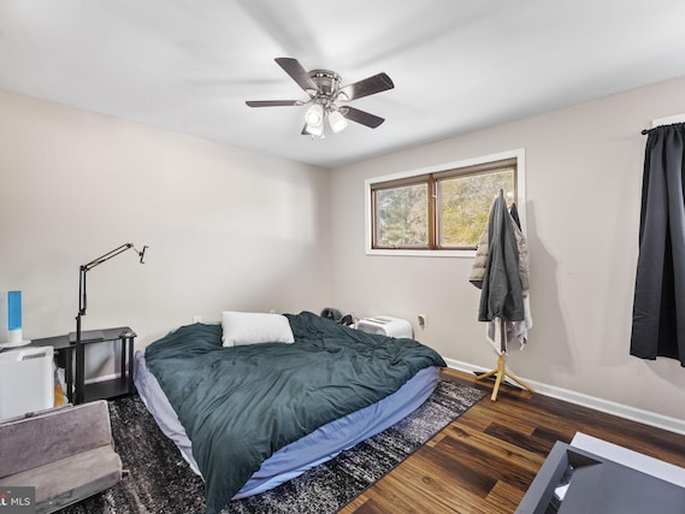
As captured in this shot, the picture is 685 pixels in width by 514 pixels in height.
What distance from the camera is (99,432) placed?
1.90 metres

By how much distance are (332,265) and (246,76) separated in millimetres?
2988

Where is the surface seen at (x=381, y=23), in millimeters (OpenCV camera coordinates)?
(202, -1227, 1751)

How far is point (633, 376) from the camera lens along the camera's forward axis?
8.26ft

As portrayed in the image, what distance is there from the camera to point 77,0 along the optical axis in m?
1.56

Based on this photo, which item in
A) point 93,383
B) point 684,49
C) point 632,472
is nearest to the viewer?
point 632,472

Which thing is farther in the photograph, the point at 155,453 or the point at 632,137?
the point at 632,137

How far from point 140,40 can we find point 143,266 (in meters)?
1.96

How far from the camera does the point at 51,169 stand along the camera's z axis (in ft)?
8.65

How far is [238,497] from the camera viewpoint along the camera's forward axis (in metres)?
1.65

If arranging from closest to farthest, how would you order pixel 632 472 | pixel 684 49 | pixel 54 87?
pixel 632 472 < pixel 684 49 < pixel 54 87

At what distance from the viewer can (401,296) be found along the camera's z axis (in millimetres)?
4008

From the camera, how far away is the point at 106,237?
291 cm

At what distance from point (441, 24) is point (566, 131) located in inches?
66.9

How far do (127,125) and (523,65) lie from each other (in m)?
3.24

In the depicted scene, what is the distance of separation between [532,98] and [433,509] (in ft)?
9.38

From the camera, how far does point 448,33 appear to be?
183cm

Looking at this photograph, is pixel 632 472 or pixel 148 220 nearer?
pixel 632 472

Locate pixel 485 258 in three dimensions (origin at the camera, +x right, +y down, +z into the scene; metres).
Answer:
(1.25, 0.01, 2.92)

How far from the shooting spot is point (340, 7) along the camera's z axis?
1639 mm

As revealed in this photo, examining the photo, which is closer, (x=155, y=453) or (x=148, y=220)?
(x=155, y=453)

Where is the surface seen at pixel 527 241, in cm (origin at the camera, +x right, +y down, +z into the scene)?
(166, -14, 301)

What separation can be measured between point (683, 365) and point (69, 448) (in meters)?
3.76
